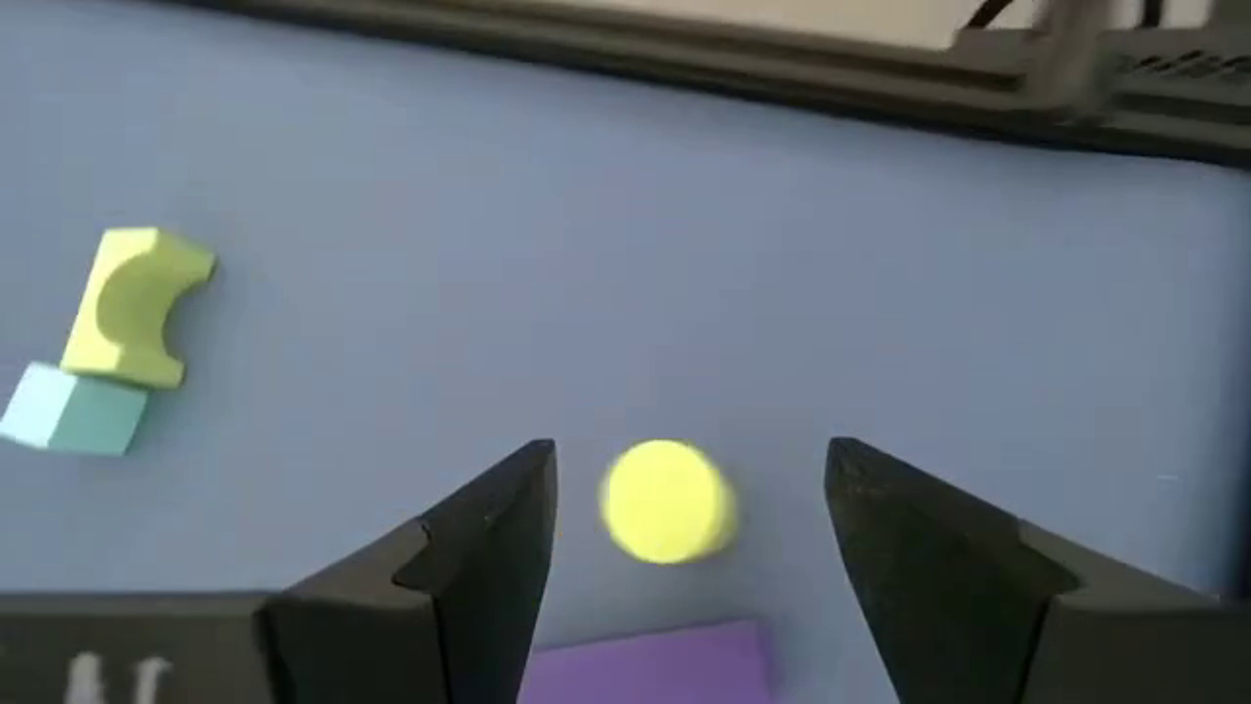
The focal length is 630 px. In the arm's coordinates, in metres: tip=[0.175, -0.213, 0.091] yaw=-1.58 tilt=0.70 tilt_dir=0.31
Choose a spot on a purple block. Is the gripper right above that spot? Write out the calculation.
Purple block: at (646, 661)
Going straight down, the gripper lands at: (740, 503)
Offset right in the image ~ -0.031 m
Offset up in the image ~ -0.046 m
Image right, in the arm's axes = (cos(yaw), sin(yaw)) = (cos(-1.58), sin(-1.58)) = (-0.009, -1.000)
Image up, in the arm's axes = (-sin(yaw), cos(yaw)) = (1.000, -0.009)
Move = offset right * image right + offset up * image up = -0.031 * (-0.009, -1.000) + (-0.046) * (1.000, -0.009) = (-0.046, 0.031) m
New position = tip + move = (0.175, -0.213) + (-0.046, 0.031) = (0.129, -0.182) m
Length of the move = sqrt((-0.046)**2 + 0.031**2) = 0.055 m
Lined up (within 0.02 m)? 0.055 >= 0.02, so no
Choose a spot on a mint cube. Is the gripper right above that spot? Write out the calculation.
Mint cube: at (73, 409)
Going straight down, the gripper lands at: (740, 503)
Offset right in the image ~ -0.256 m
Offset up in the image ~ 0.037 m
Image right, in the arm's axes = (cos(yaw), sin(yaw)) = (cos(-1.58), sin(-1.58)) = (-0.009, -1.000)
Image up, in the arm's axes = (-sin(yaw), cos(yaw)) = (1.000, -0.009)
Move = offset right * image right + offset up * image up = -0.256 * (-0.009, -1.000) + 0.037 * (1.000, -0.009) = (0.039, 0.256) m
New position = tip + move = (0.175, -0.213) + (0.039, 0.256) = (0.214, 0.043) m
Length of the move = sqrt(0.039**2 + 0.256**2) = 0.259 m
Lined up (within 0.02 m)? 0.259 >= 0.02, so no
